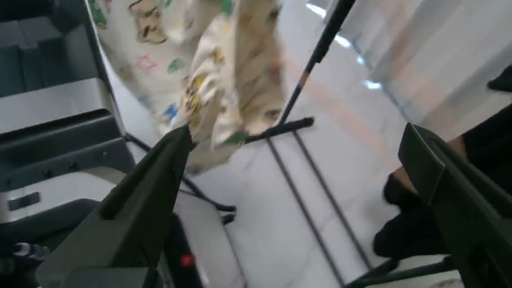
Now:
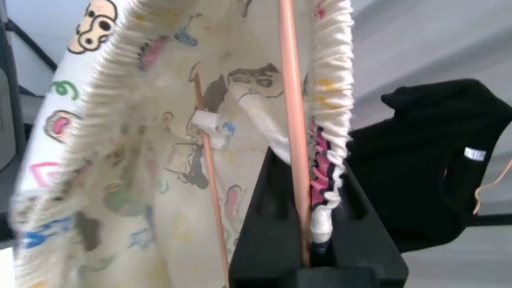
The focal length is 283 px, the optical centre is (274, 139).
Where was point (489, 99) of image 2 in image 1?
out of view
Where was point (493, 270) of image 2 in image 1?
out of view
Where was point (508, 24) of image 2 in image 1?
out of view
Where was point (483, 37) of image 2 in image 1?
out of view
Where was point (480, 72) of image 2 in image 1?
out of view
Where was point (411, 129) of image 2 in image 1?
out of view
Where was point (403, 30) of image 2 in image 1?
[478, 6]
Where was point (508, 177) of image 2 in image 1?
out of view
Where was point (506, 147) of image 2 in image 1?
out of view
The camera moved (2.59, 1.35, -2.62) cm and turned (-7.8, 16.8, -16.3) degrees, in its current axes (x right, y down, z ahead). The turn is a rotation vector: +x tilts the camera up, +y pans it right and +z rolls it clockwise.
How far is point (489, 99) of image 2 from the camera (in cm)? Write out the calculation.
Match in image 1: out of view, so can't triangulate
Depth by eye ~ 55.7 cm
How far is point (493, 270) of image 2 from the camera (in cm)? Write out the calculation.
Match in image 1: out of view, so can't triangulate
Depth by eye ~ 112.3 cm
